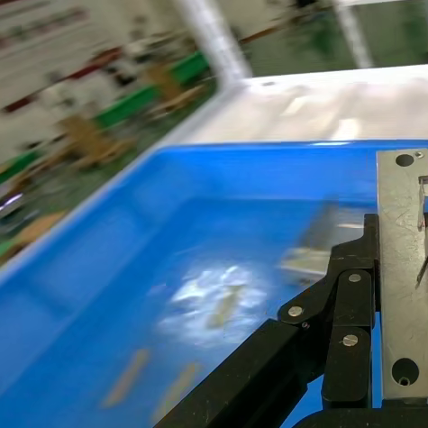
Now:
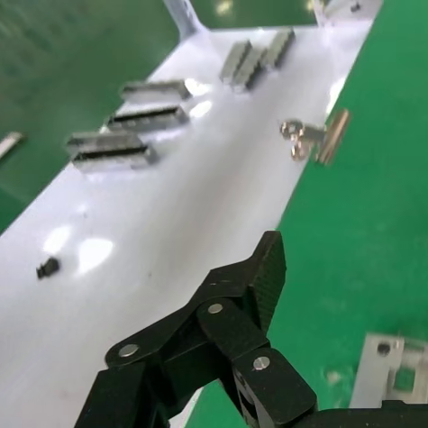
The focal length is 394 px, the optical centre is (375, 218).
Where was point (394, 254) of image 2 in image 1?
out of view
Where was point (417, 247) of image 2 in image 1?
out of view
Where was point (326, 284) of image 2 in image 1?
out of view
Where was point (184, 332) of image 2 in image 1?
on the gripper
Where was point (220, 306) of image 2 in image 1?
on the gripper
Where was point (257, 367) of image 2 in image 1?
on the gripper
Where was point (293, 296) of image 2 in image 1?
out of view
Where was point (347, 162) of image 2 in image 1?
out of view
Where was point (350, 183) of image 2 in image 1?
out of view
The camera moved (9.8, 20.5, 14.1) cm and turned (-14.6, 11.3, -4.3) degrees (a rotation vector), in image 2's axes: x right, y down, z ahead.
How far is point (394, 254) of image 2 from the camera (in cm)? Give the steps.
In image 1: out of view, so can't triangulate
Estimated depth ≈ 29.5 cm
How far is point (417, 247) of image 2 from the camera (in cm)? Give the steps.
In image 1: out of view, so can't triangulate
Estimated depth ≈ 29.5 cm
